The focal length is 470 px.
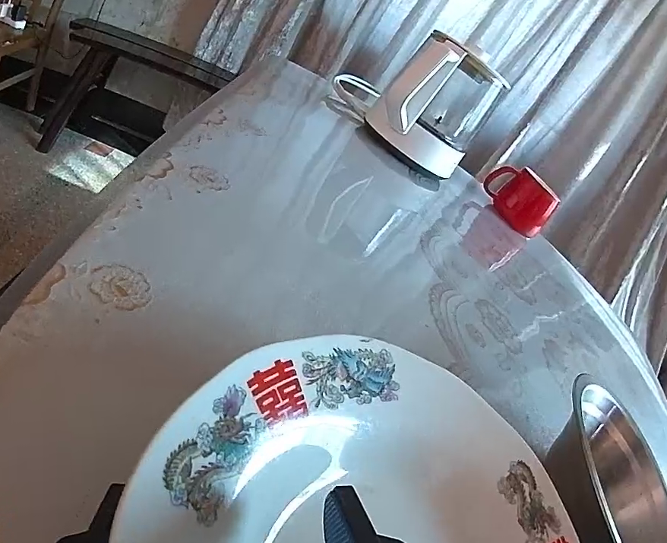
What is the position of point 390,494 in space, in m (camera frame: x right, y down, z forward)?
(0.024, 0.083, 0.163)

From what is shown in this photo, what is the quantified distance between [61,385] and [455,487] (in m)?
0.16

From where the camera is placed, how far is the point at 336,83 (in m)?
0.66

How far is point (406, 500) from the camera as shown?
0.541ft

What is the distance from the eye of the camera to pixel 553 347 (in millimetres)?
437

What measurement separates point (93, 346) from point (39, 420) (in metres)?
0.04

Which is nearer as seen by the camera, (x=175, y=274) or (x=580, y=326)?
(x=175, y=274)

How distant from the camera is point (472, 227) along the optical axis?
539 mm

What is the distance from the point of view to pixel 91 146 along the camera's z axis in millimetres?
1680

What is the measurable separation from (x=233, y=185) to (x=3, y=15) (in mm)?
1887

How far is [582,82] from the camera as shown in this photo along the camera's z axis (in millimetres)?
1566

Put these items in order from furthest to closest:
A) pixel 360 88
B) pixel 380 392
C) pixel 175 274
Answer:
pixel 360 88, pixel 175 274, pixel 380 392

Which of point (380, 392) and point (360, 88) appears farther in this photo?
point (360, 88)

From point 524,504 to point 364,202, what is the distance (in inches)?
10.56

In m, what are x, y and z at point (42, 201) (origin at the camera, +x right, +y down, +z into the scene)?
(-0.925, -0.276, 1.306)

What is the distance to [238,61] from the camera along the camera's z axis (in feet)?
5.51

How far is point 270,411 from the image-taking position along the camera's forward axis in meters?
0.13

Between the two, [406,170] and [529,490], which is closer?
[529,490]

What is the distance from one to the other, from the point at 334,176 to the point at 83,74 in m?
1.60

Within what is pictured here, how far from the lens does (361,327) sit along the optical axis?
9.78 inches

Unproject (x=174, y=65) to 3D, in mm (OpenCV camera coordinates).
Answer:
(-521, -771, 1509)

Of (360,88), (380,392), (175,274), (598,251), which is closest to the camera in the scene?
(380,392)

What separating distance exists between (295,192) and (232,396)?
22.5 cm
